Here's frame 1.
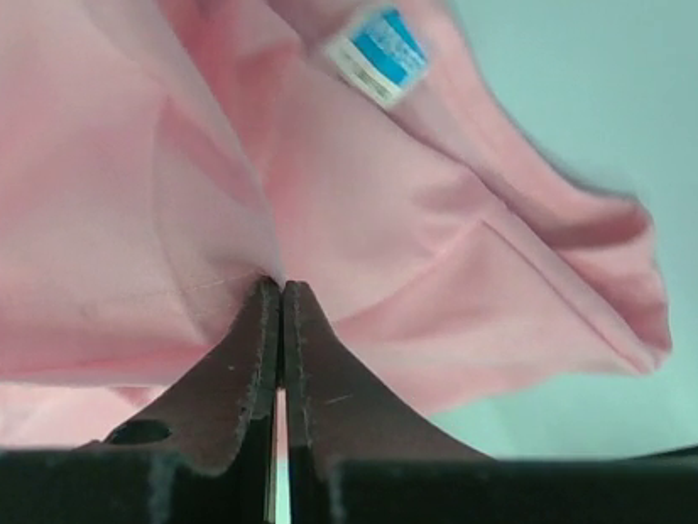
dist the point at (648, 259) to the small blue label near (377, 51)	108 mm
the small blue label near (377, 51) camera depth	190 mm
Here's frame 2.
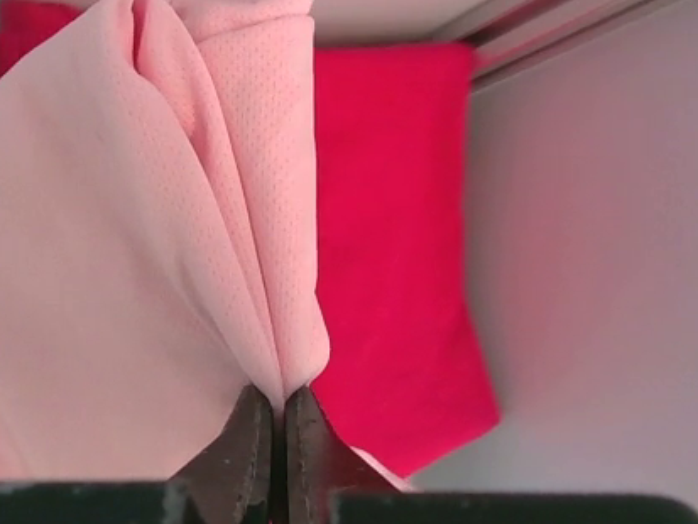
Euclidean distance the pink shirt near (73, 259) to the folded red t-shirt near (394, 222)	211 mm
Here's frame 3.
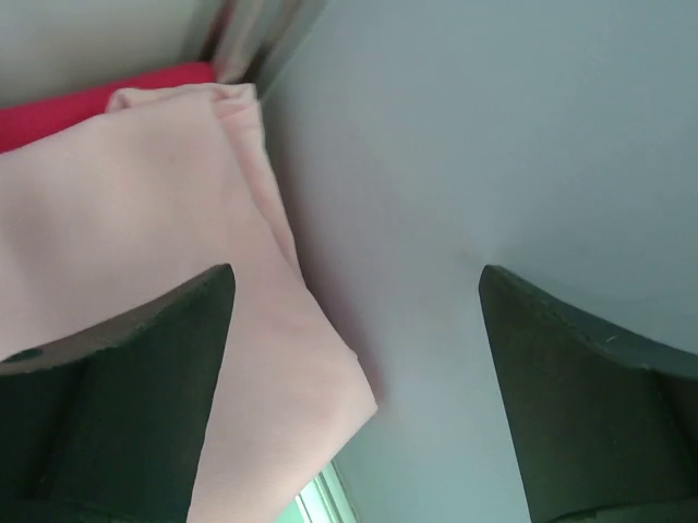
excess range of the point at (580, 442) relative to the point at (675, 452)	25 mm
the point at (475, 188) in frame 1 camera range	209 mm
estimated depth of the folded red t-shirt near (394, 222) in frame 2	357 mm
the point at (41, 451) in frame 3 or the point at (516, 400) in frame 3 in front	The point at (41, 451) in frame 3
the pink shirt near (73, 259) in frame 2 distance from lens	171 mm
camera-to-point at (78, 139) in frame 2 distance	153 mm
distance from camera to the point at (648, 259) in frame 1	216 mm
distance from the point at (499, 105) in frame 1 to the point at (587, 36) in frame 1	29 mm
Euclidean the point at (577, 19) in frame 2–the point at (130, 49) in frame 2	226 mm
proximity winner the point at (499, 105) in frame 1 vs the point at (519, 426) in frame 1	The point at (499, 105) in frame 1
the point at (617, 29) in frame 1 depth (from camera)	191 mm
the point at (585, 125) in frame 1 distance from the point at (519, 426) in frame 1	115 mm
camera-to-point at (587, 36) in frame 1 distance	192 mm
